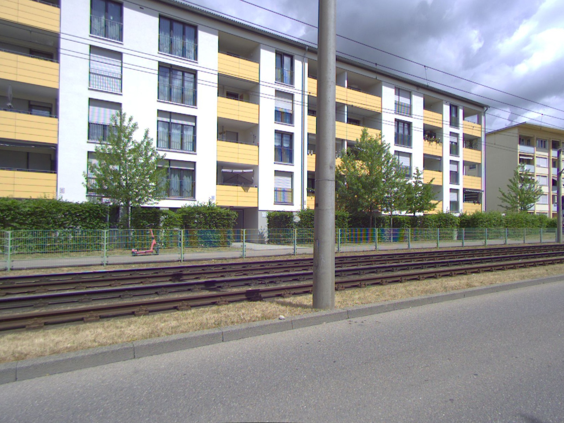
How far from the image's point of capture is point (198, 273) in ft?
31.1

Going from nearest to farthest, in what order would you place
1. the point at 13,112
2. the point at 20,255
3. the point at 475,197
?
the point at 20,255 → the point at 13,112 → the point at 475,197

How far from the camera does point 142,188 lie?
1637 centimetres

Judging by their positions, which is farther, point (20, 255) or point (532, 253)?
point (532, 253)

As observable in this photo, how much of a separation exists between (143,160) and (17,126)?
237 inches

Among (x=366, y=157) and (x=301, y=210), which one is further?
(x=366, y=157)

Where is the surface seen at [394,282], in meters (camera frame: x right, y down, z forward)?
(2.65, 1.61, 8.34)

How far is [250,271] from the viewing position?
10321 mm

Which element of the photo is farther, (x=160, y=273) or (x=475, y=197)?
(x=475, y=197)

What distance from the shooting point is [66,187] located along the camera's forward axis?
56.6ft

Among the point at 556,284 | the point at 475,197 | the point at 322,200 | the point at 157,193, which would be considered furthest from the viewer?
the point at 475,197

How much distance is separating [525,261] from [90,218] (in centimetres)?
1795

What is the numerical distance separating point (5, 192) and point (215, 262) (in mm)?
12098

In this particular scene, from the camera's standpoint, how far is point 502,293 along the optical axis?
272 inches

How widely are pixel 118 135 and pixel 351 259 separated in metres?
11.8

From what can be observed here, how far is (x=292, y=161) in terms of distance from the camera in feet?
82.2

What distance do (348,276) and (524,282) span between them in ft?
12.8

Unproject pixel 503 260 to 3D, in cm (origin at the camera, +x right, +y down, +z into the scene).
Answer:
(780, 166, 1271)

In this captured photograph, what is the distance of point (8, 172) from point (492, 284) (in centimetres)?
1973

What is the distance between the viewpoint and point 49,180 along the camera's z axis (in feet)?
55.4

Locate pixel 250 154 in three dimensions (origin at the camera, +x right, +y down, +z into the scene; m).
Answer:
(-2.12, -3.70, 23.28)

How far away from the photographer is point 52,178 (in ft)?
55.6

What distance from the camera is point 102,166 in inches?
585
